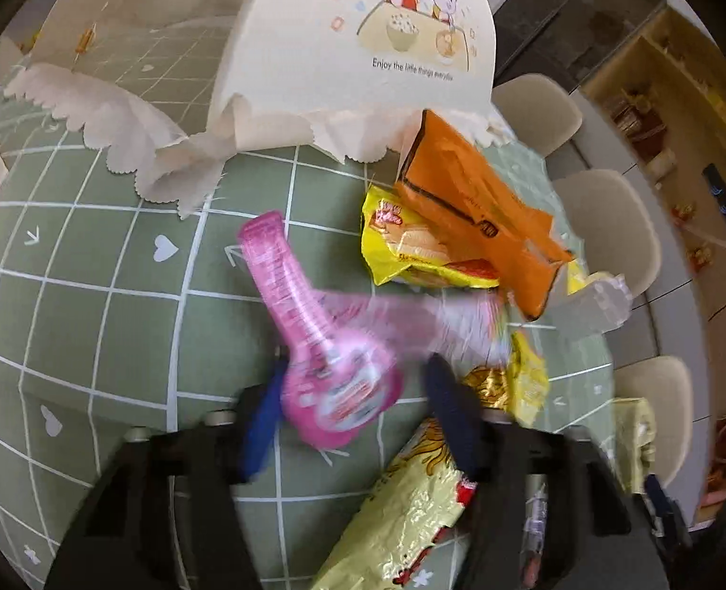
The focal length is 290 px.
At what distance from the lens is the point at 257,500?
97 millimetres

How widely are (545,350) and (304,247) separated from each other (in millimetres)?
209

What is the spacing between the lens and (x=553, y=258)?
157 millimetres

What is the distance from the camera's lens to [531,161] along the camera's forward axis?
36.5 cm

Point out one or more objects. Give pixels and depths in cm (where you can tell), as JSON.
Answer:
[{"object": "yellow packet", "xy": [406, 254]}, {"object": "pink lollipop-shaped wrapper", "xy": [311, 330], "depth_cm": 10.4}, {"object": "green checked tablecloth", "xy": [98, 321]}, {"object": "cream food cover", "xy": [359, 60], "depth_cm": 15.2}, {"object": "gold snack bag", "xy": [406, 525], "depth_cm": 9.4}, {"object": "orange bag", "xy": [473, 216], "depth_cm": 15.1}]

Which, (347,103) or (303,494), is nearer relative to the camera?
(303,494)

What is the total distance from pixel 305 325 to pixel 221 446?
2.09 inches

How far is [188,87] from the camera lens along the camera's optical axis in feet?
0.511

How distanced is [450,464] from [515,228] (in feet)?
0.426

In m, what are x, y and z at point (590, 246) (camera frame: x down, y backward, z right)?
(-0.134, -0.637, 0.653)

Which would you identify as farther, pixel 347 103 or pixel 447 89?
pixel 447 89

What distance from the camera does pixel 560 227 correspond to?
316 millimetres

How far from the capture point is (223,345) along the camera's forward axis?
0.117 m

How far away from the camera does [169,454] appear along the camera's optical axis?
60 millimetres

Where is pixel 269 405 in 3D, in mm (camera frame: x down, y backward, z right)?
(36, -87, -30)

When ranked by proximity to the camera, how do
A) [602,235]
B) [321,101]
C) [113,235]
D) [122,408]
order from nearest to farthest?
1. [122,408]
2. [113,235]
3. [321,101]
4. [602,235]

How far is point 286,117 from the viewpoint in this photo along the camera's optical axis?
126 millimetres

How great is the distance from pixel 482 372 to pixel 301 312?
3.67 inches
